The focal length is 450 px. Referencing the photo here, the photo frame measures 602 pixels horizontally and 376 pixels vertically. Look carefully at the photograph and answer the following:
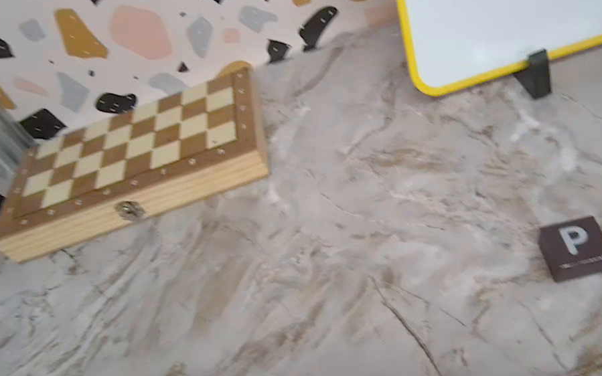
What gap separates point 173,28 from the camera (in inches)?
20.76

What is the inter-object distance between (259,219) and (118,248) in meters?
0.12

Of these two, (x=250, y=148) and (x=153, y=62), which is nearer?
(x=250, y=148)

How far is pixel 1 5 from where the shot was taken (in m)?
0.50

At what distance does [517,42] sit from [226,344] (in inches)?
11.69

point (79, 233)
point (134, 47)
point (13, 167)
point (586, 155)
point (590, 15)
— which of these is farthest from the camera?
point (13, 167)

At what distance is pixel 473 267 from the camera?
0.27m

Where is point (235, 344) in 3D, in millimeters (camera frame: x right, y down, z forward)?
(-42, 96, 284)

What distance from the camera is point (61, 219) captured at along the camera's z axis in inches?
15.29

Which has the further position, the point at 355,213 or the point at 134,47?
the point at 134,47

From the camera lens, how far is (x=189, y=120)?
0.42 meters

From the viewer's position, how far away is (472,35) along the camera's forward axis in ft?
1.15

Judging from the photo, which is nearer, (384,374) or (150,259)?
(384,374)

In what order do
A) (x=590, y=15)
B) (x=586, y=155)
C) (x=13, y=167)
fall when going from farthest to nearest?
(x=13, y=167), (x=590, y=15), (x=586, y=155)

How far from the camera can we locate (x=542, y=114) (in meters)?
0.34

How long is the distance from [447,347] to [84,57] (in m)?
0.48

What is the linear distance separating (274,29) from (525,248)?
36.8cm

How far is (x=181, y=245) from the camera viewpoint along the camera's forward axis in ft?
1.19

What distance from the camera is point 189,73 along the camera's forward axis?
55.7 cm

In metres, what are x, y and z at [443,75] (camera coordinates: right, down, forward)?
(0.112, -0.079, 0.360)

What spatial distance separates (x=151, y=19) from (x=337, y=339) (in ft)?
1.30

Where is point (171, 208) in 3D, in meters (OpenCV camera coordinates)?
(-0.108, 0.020, 0.396)

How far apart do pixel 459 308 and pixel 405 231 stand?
6.6cm
